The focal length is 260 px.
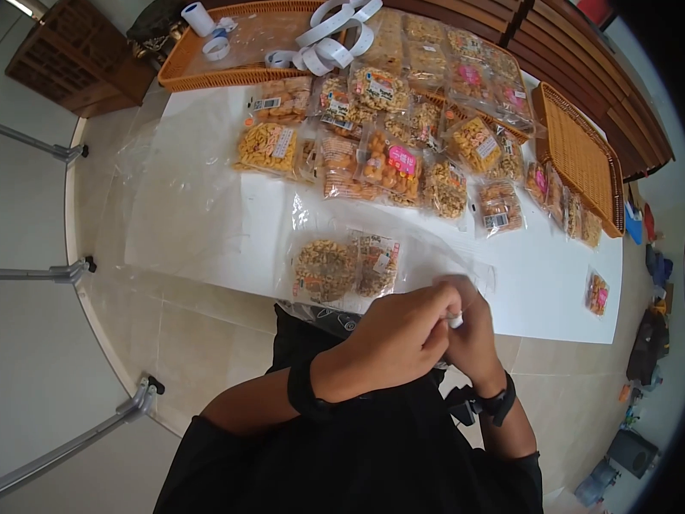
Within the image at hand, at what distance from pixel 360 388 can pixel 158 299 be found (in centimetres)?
126.1

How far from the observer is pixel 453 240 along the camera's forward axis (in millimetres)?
368

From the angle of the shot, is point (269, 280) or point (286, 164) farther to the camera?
point (269, 280)

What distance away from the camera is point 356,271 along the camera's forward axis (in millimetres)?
320

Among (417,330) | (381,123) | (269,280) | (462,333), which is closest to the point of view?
(417,330)

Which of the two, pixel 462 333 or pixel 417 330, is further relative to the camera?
pixel 462 333

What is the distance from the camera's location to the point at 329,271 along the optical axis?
324 millimetres

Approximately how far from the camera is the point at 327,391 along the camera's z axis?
218mm

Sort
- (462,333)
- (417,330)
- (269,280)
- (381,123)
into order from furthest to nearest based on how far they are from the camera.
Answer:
(269,280)
(381,123)
(462,333)
(417,330)

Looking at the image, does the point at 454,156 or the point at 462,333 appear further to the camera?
the point at 454,156

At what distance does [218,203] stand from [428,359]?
0.34 meters

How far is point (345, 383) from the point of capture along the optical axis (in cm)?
21.5

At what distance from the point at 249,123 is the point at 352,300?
10.81 inches

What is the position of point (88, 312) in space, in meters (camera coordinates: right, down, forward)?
(-1.534, 0.329, 1.022)

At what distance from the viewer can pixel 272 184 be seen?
1.196 ft

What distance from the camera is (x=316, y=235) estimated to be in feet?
1.17

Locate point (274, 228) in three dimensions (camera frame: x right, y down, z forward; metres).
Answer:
(-0.095, -0.041, 0.359)

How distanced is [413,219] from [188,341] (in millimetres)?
1162

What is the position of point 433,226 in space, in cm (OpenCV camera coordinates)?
(13.3, -4.5, 36.6)

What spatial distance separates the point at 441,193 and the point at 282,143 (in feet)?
0.71

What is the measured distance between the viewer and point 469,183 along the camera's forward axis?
37.6 cm

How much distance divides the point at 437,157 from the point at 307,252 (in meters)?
0.23

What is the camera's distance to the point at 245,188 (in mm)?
362
